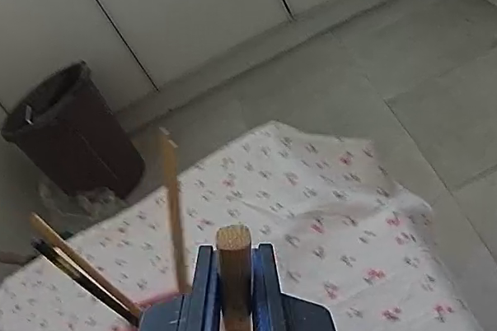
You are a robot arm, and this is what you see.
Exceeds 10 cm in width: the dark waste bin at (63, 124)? yes
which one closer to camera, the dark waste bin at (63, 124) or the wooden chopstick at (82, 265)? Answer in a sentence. Out of the dark waste bin at (63, 124) and the wooden chopstick at (82, 265), closest to the camera is the wooden chopstick.
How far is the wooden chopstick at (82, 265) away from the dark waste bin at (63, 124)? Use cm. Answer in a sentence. The wooden chopstick at (82, 265) and the dark waste bin at (63, 124) sit about 72.5 cm from each other.
